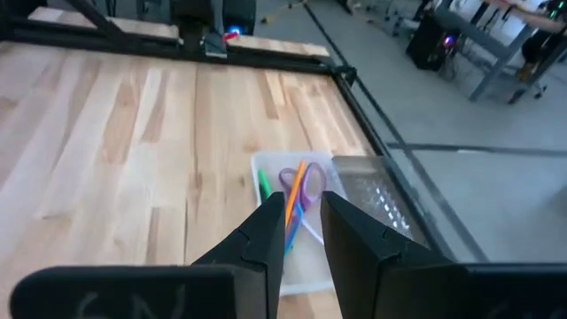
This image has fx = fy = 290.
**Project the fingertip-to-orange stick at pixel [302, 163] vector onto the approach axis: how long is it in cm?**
34.0

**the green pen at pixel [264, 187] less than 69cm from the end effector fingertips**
yes

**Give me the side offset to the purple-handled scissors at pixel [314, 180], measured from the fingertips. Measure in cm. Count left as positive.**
-4.2

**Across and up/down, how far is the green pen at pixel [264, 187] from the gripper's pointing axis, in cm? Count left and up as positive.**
(3.7, -13.5)

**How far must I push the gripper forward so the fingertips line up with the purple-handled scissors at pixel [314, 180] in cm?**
33.3

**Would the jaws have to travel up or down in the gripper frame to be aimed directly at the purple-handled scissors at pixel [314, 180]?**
down

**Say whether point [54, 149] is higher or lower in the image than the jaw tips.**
higher

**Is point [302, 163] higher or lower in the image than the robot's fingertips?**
higher

